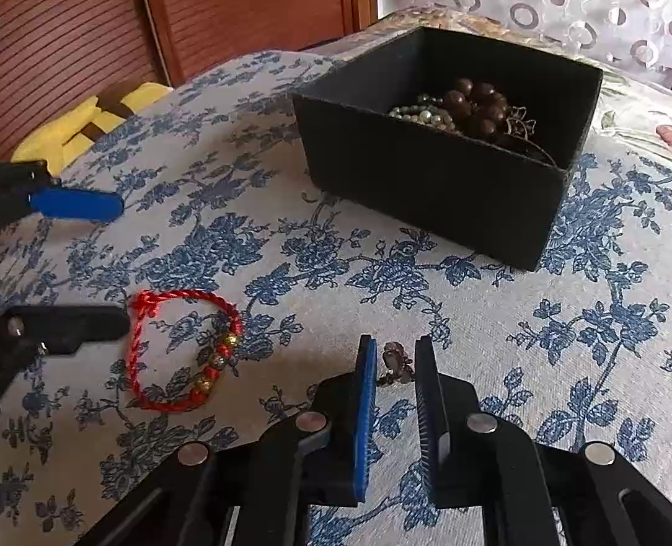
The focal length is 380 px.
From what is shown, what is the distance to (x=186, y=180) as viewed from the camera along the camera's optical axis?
23.5 cm

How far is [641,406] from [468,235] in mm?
105

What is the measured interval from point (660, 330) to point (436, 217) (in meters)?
0.116

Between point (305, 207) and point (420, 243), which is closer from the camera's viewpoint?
point (420, 243)

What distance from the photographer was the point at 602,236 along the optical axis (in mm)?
156

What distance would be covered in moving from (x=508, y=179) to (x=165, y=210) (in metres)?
0.193

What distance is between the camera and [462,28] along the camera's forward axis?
41.25 inches

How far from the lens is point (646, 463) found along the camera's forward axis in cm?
9.1

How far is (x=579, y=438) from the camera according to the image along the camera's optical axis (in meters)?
0.106

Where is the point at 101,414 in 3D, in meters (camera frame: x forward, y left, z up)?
(0.141, 0.109, -0.064)

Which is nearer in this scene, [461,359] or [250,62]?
[461,359]

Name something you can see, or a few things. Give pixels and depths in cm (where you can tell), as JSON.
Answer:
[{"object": "bracelet", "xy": [187, 351]}, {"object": "box", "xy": [441, 171], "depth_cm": 14.2}]

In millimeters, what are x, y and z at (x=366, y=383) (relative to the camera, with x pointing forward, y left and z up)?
(95, -7, -29)

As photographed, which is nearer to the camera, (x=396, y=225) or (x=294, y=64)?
(x=396, y=225)

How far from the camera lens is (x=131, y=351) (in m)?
0.154

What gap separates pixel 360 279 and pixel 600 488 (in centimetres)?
12.7

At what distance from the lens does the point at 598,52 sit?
131.9cm

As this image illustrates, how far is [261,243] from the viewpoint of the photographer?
18.7 centimetres
